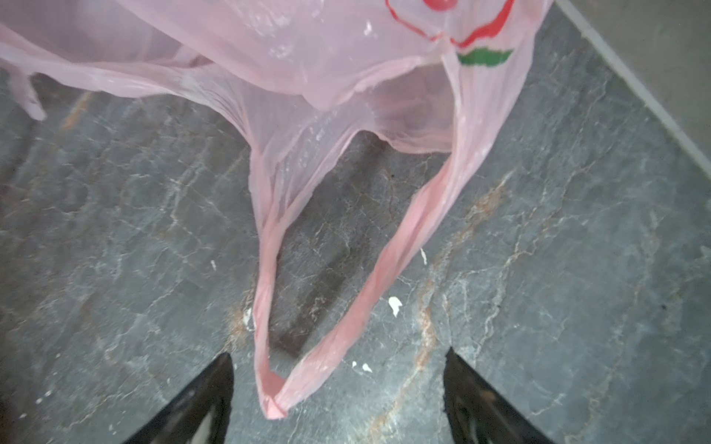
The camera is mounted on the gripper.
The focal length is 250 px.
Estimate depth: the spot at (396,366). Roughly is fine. Somewhere near 15 centimetres.
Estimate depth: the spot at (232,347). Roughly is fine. Somewhere near 15 centimetres.
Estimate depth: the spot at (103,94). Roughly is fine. Somewhere near 16 centimetres.
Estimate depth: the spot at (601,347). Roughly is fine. Somewhere near 14 centimetres.
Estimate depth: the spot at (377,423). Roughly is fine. Somewhere near 15 centimetres.
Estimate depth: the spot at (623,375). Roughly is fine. Somewhere near 14 centimetres.
